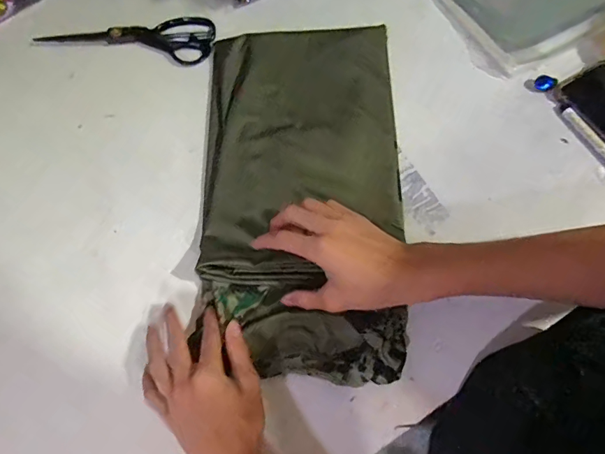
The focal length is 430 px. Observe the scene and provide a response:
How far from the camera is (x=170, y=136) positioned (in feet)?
1.761

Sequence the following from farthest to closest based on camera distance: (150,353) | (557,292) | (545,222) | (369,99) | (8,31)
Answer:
(8,31)
(369,99)
(545,222)
(150,353)
(557,292)

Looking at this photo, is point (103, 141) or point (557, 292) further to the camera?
point (103, 141)

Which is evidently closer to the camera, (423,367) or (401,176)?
(423,367)

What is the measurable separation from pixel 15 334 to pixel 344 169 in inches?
16.17

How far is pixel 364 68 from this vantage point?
537mm

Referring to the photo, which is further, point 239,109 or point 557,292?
point 239,109

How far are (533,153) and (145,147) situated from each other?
1.531ft

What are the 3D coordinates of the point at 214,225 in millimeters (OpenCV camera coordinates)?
(-96, -2, 470)

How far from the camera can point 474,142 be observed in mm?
510

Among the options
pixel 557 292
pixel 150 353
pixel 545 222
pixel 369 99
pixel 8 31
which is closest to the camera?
pixel 557 292

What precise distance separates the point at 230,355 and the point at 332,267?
0.125m

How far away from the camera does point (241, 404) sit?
0.367 meters

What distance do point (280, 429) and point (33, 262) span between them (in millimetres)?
341

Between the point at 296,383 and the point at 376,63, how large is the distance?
0.391 metres

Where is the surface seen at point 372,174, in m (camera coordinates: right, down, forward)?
(0.077, -0.057, 0.474)

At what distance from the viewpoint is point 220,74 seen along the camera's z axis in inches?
21.73

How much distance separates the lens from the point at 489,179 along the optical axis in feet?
1.600

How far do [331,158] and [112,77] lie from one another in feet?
1.037

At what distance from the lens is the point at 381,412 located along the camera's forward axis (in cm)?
41.2

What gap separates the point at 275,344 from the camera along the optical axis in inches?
17.04

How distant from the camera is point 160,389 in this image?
39.2 cm

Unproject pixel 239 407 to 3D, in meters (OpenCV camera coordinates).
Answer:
(-0.053, 0.153, 0.365)
